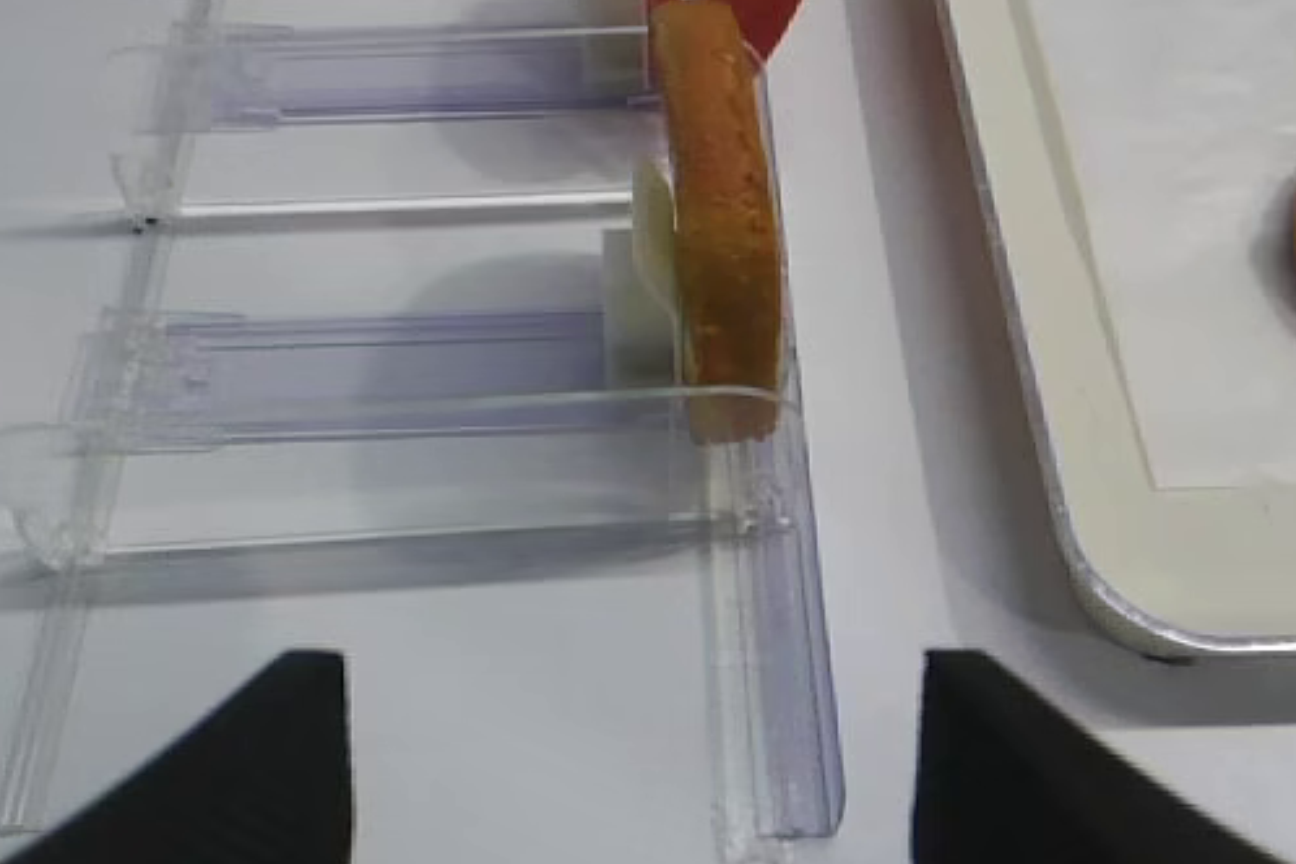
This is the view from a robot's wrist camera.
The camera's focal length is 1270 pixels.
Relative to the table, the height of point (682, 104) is 0.099 m.
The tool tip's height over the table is 0.157 m.
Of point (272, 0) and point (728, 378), point (272, 0) is lower.
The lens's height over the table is 0.275 m.
